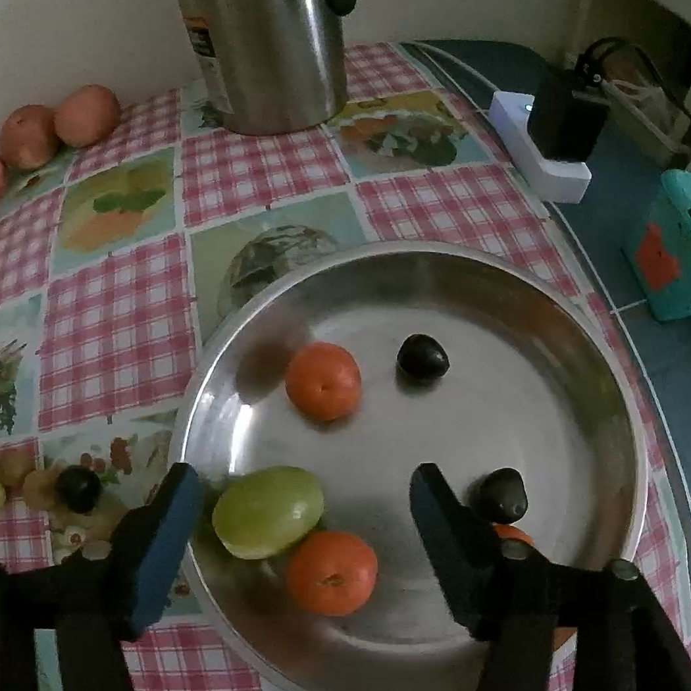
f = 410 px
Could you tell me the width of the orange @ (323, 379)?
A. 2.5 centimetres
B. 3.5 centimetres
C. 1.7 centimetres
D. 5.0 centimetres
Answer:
B
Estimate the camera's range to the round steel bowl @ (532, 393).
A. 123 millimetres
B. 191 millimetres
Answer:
B
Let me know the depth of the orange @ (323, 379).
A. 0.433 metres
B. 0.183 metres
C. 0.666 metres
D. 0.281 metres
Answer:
B
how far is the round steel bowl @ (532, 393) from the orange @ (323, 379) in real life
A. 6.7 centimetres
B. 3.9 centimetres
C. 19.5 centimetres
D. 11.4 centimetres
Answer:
D
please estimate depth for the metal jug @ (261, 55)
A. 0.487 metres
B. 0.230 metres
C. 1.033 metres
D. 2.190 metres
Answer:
B
